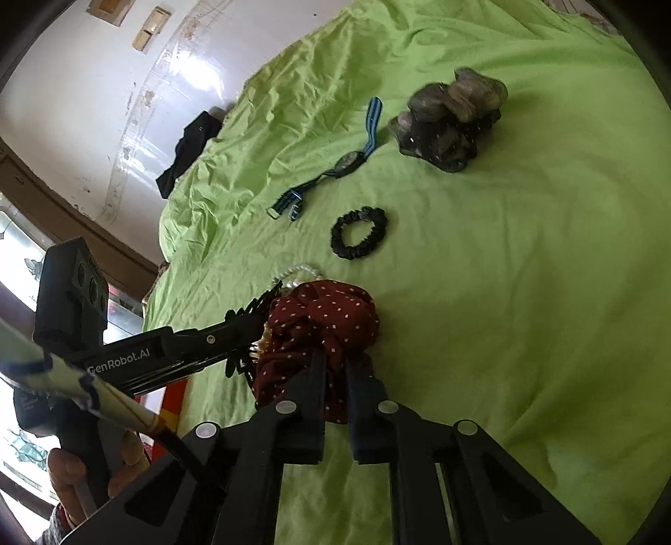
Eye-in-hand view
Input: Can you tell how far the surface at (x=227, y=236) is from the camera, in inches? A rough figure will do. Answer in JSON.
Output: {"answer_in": 20}
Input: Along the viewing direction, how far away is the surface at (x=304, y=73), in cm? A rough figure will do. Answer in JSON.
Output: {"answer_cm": 30}
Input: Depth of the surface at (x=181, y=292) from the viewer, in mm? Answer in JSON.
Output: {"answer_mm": 547}
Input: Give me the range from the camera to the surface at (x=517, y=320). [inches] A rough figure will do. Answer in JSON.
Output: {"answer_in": 4}
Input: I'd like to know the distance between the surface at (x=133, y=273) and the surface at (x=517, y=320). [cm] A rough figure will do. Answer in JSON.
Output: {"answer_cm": 151}
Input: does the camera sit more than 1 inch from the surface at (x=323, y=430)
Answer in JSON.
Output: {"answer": true}
